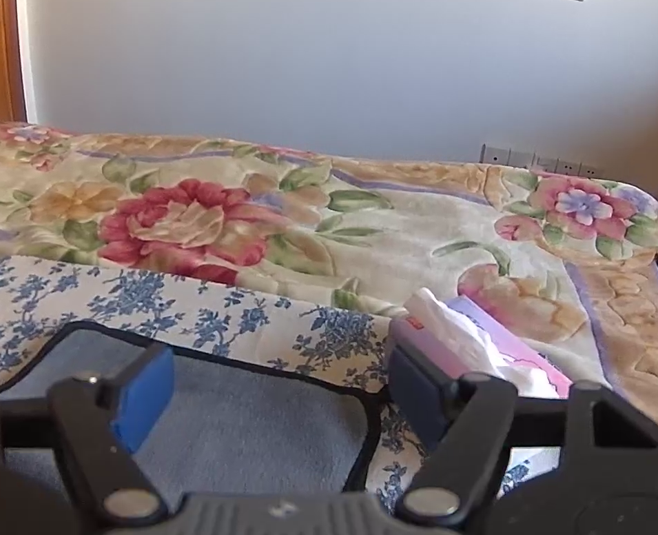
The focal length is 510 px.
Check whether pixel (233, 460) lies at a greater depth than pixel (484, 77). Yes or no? No
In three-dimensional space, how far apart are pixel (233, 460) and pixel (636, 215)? About 75.6 cm.
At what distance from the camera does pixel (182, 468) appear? Around 32.8 cm.
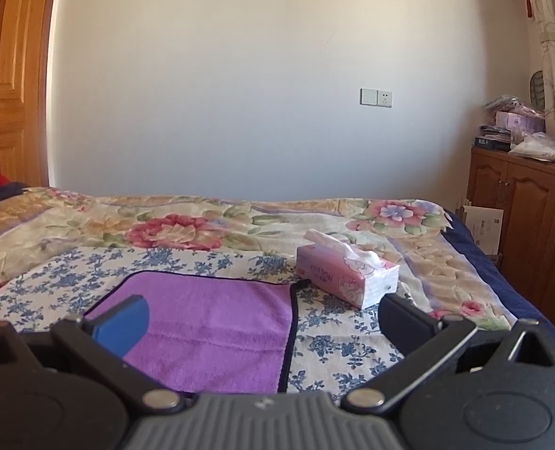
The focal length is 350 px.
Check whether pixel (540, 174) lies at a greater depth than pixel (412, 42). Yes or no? No
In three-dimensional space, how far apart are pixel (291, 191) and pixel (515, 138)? About 119.0 cm.
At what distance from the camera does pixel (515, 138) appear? Around 132.3 cm.
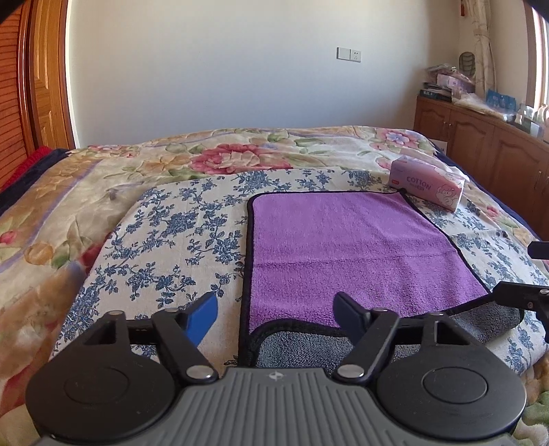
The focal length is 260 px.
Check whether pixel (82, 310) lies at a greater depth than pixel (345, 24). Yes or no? No
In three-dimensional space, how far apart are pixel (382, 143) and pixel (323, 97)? About 85.4 cm.
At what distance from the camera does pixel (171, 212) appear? Around 37.7 cm.
